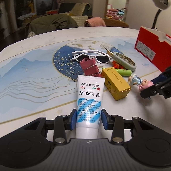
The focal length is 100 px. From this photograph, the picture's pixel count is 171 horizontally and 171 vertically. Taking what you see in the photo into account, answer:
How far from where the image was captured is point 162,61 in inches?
10.71

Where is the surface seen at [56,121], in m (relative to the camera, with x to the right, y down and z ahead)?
(-0.028, 0.035, 0.087)

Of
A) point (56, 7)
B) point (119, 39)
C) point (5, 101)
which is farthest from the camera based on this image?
point (56, 7)

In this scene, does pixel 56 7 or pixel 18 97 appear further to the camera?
pixel 56 7

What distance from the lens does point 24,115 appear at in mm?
169

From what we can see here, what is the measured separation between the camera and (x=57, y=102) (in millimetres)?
197

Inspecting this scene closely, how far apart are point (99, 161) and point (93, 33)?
0.539 meters

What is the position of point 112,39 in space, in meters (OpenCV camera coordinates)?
(0.128, -0.225, 0.431)

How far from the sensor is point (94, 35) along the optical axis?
1.458 ft

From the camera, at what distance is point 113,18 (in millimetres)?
2883

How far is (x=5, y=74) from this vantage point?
0.251m

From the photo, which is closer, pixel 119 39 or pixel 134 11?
pixel 119 39

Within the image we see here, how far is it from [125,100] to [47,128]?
171mm

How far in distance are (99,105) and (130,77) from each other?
115mm

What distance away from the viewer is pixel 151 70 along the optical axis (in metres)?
0.287

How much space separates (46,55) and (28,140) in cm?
31.5

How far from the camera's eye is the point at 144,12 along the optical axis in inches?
29.61

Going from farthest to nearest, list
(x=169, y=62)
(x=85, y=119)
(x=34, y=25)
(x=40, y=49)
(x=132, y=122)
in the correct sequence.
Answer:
(x=34, y=25) > (x=40, y=49) > (x=169, y=62) > (x=85, y=119) > (x=132, y=122)

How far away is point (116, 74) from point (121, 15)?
4123 mm

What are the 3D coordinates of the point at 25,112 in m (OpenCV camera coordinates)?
(-0.127, 0.057, 0.173)

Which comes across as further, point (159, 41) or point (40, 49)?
point (40, 49)

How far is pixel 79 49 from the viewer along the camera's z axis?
0.343 m

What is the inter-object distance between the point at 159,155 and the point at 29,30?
3.975ft
